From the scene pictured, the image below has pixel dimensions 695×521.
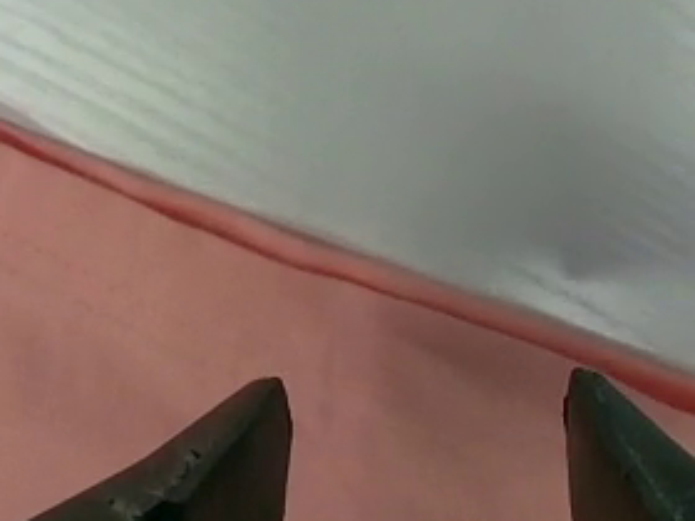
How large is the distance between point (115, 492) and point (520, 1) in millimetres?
95

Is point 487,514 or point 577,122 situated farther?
point 487,514

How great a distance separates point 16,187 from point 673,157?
0.11 metres

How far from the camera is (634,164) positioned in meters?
0.16

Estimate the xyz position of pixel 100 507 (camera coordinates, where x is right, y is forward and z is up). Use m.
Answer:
(-0.024, 0.098, -0.024)

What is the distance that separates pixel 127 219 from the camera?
177 millimetres

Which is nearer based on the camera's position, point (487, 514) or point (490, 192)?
point (490, 192)

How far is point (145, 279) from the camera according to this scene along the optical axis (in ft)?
0.59

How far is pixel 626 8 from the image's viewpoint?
5.84 inches

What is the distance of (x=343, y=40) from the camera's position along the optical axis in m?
0.16

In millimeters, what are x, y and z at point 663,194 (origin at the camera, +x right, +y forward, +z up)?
(53, 159, 11)

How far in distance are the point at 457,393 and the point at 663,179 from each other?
53mm

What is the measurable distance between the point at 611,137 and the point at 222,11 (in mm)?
66

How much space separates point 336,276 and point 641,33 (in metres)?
0.07

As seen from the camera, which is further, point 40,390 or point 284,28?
point 40,390

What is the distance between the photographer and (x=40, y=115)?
175 mm

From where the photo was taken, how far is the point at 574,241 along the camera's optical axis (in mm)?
165

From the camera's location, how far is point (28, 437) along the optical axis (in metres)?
0.20

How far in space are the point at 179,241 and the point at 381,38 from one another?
5.1cm

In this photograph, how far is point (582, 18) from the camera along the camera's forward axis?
150mm

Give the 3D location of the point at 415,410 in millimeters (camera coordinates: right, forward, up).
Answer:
(13, 181, -28)
